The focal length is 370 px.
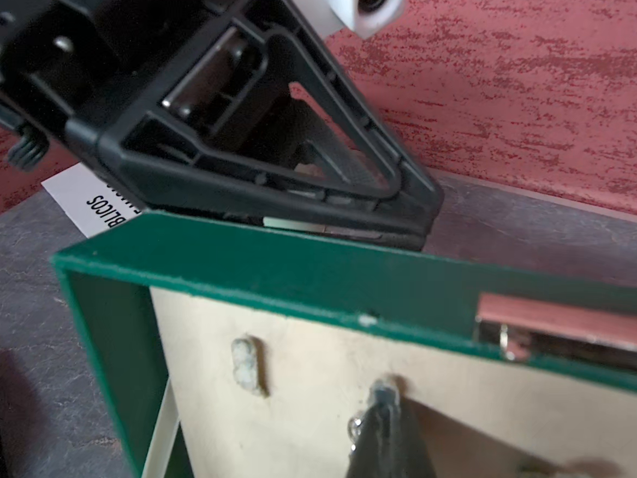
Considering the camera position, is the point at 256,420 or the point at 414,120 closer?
the point at 256,420

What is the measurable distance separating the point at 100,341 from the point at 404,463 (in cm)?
8.4

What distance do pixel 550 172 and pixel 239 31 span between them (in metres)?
0.38

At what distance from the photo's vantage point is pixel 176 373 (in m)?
0.13

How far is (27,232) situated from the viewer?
19.98 inches

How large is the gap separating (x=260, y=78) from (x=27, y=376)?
36.3 centimetres

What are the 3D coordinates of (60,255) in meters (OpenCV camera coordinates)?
(-0.058, 0.003, 0.098)

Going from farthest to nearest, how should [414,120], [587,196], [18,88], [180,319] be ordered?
[414,120] > [587,196] > [180,319] > [18,88]

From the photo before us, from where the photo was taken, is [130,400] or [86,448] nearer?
[130,400]

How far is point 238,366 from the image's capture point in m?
0.11

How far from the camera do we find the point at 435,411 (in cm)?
8.7

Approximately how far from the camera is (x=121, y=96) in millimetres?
94

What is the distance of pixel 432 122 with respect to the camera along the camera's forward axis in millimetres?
412

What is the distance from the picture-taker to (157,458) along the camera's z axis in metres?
0.14

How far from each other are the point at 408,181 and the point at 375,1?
9.5cm

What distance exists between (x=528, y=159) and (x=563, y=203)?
2.27 inches

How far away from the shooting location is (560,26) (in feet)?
0.90

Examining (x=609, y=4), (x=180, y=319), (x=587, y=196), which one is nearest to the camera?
(x=180, y=319)

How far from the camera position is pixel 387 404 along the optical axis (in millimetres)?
91

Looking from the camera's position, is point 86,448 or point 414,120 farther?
point 414,120

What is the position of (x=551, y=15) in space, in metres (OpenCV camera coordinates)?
(0.197, -0.177, 0.272)

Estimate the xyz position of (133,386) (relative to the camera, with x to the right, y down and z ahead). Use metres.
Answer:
(-0.053, 0.040, 0.124)

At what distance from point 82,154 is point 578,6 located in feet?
1.14
